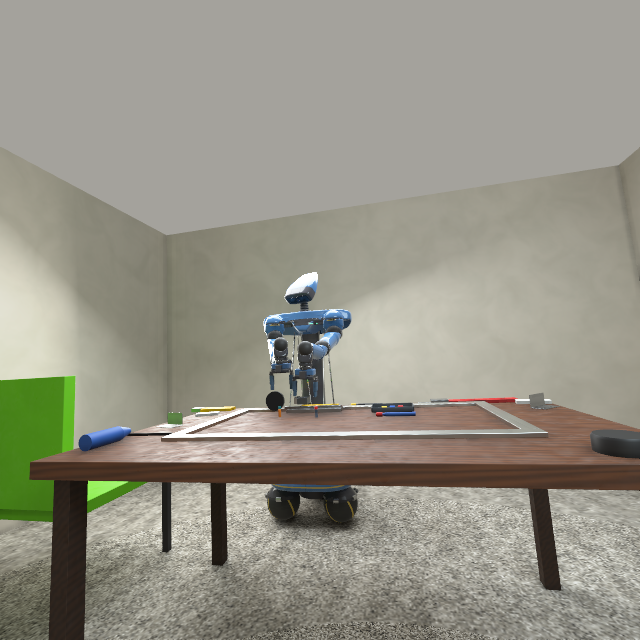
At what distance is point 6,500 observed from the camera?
136.0 cm

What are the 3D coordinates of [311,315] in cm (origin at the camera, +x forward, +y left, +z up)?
(234.6, 6.0, 3.2)

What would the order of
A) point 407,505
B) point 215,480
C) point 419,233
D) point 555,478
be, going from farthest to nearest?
point 419,233, point 407,505, point 215,480, point 555,478

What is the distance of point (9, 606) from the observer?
4.984 feet

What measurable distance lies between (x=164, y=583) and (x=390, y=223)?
11.172ft

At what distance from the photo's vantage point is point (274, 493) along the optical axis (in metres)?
2.172

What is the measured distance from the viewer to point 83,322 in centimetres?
296.5

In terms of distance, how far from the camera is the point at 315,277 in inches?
96.10

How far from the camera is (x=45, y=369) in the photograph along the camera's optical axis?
260.8 cm

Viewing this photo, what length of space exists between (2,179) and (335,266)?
280.8 cm

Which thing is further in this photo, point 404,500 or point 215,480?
point 404,500

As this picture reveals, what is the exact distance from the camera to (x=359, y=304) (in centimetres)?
358.6

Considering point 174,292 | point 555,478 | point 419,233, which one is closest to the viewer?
point 555,478

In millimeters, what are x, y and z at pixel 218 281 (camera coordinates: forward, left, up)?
(3978, 1206, 458)

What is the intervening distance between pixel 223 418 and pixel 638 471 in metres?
1.338

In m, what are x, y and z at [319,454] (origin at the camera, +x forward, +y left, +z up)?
(0.865, 0.001, -0.348)

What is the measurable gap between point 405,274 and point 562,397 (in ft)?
6.052

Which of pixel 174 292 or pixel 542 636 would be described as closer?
pixel 542 636

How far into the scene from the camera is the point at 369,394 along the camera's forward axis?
3464mm

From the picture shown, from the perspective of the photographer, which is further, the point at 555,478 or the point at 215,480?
the point at 215,480

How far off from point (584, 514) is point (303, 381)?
1926mm

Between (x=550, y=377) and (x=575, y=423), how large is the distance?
2.504 m

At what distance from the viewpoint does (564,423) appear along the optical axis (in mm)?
1046
